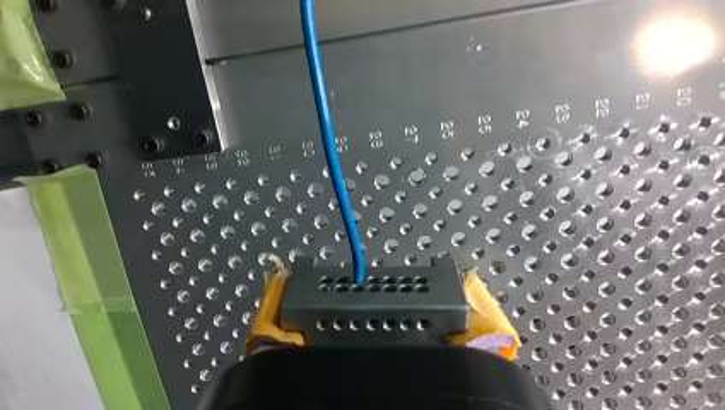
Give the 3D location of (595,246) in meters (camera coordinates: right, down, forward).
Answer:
(0.131, 0.016, 0.294)

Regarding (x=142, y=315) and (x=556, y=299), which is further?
(x=142, y=315)

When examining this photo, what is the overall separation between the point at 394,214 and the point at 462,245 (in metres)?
0.04

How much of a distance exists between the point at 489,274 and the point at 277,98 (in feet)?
0.53

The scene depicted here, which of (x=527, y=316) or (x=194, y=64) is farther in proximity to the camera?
(x=527, y=316)

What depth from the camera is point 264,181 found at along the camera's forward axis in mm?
308

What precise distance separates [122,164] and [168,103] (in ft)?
0.17

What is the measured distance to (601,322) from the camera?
309 mm

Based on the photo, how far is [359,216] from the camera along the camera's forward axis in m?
0.31

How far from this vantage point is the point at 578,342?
313mm

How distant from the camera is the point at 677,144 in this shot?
0.891 ft

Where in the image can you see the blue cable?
(327, 127)

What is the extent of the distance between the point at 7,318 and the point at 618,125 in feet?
1.35

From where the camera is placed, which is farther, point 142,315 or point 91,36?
point 142,315

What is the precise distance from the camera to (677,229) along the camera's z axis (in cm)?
28.5

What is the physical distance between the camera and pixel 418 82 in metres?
0.28

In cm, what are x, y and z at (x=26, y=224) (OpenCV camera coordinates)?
(-21.9, 0.3, 33.5)

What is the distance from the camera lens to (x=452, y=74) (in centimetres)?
27.4
